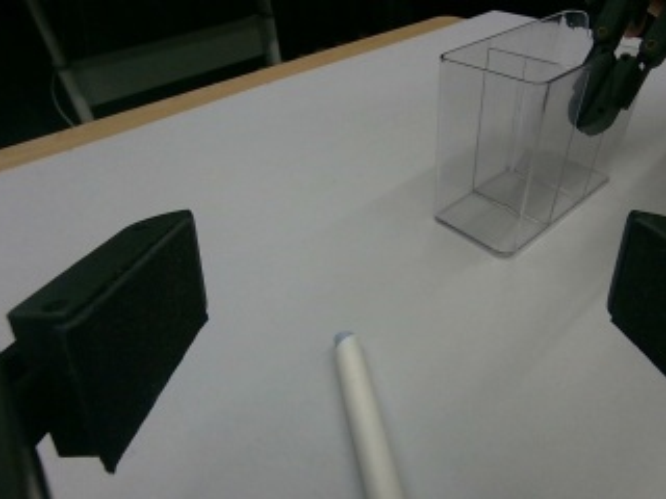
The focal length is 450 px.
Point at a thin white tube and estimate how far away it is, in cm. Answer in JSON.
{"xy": [373, 452], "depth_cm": 17.2}
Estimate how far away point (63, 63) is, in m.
1.406
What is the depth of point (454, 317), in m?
0.235
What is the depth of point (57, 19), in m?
1.379
